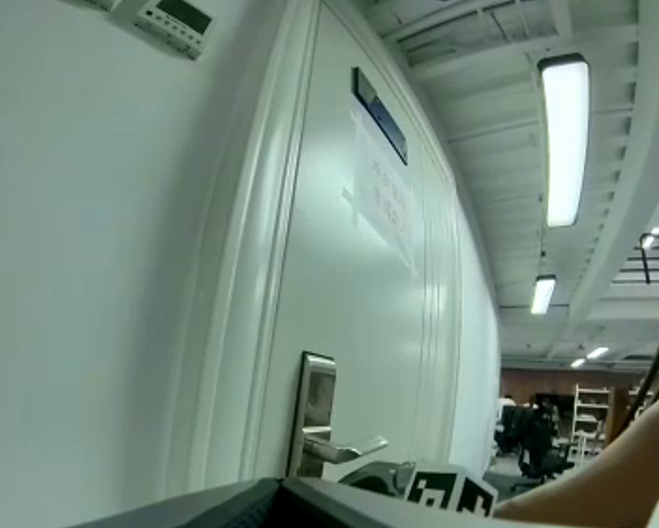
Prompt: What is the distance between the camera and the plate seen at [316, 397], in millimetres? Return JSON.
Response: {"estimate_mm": 359}

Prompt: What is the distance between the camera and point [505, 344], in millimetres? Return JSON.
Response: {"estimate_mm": 4078}

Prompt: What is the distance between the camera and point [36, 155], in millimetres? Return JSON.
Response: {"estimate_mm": 143}

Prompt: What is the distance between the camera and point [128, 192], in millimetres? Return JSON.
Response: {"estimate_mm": 203}

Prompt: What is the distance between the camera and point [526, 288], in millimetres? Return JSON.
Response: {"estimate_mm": 3171}

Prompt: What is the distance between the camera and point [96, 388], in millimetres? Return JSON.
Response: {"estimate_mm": 150}

